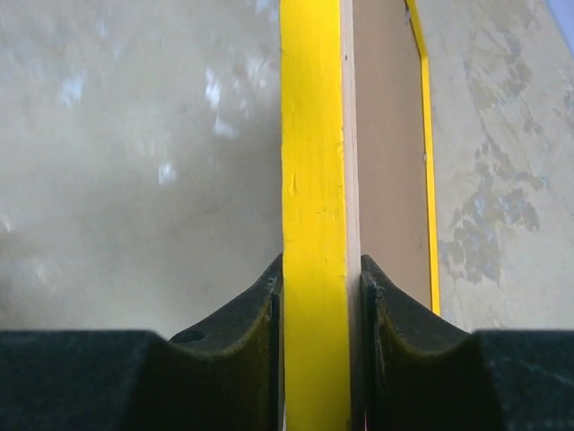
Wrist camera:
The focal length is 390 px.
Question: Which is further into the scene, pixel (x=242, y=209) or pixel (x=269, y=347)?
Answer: pixel (x=242, y=209)

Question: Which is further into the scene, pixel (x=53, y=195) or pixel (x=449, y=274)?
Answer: pixel (x=449, y=274)

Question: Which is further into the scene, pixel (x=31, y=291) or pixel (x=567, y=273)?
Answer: pixel (x=567, y=273)

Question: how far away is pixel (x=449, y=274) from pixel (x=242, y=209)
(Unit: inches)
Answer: 9.3in

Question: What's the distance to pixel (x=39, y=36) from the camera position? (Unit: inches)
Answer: 14.7in

